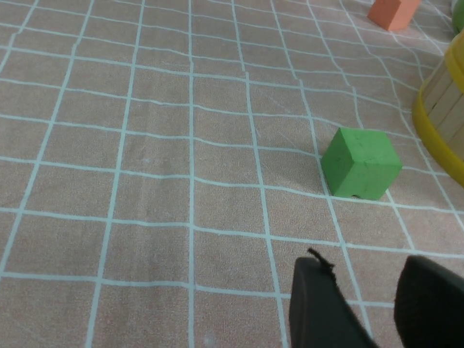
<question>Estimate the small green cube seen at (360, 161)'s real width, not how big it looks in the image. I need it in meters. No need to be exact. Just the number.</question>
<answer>0.06</answer>
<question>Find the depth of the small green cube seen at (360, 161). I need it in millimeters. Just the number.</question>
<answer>283</answer>
